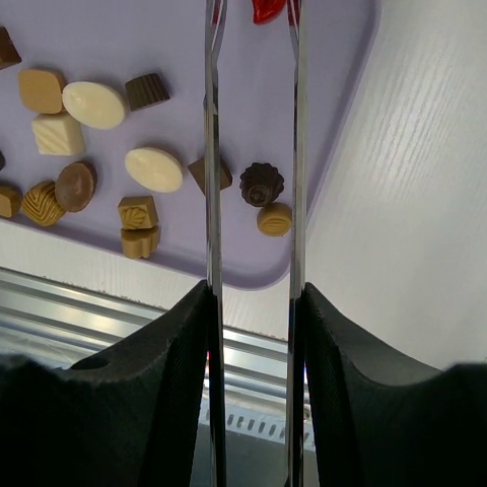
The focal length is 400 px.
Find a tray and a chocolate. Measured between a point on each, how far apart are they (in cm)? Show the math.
Tray: at (110, 43), depth ~ 23.6 cm
Chocolate: at (263, 183), depth ~ 25.5 cm
Difference across the image ~ 12.3 cm
Depth difference = 25.5 - 23.6 = 1.9 cm
Distance = sqrt(difference across the image**2 + depth difference**2) = sqrt(12.3**2 + 1.9**2) = 12.4 cm
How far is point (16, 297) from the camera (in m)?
0.345
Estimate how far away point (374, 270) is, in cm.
29.5
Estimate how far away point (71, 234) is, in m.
0.298
